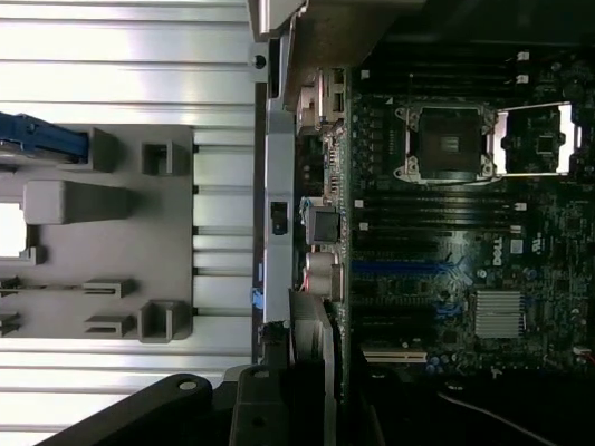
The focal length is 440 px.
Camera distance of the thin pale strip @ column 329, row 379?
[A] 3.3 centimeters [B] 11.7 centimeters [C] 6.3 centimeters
[B]
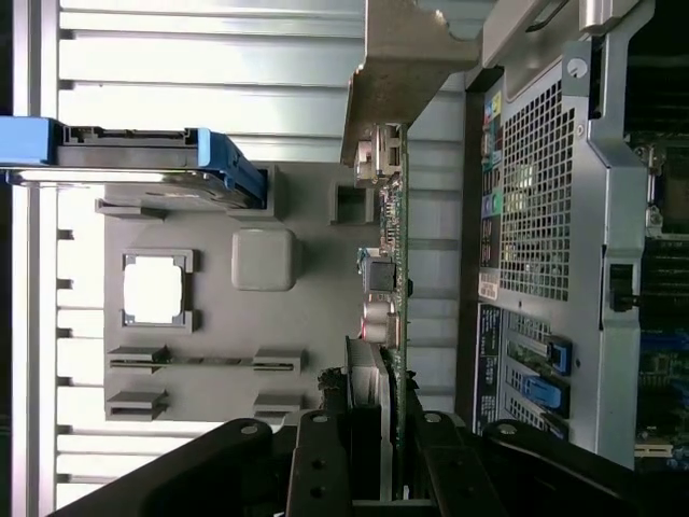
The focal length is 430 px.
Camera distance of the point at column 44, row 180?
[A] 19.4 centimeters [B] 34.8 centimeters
[A]
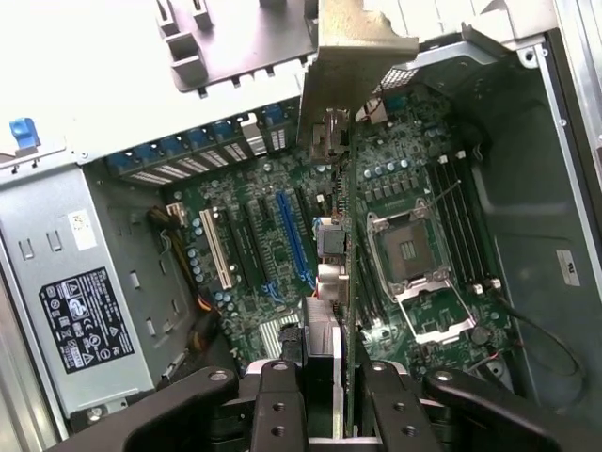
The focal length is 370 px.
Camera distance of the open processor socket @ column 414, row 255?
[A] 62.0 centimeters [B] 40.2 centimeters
[B]
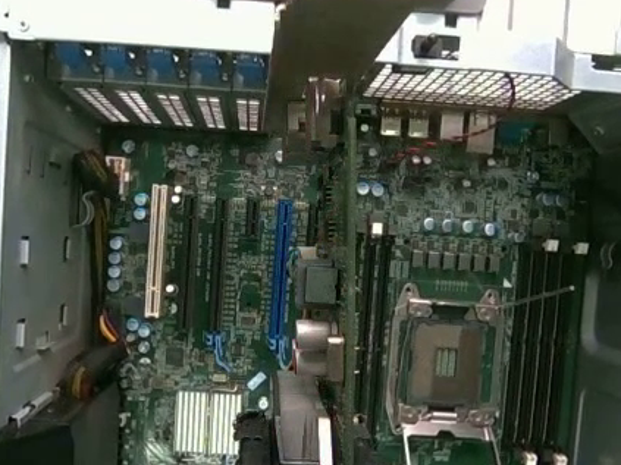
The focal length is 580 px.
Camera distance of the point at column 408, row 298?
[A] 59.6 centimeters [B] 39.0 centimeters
[B]
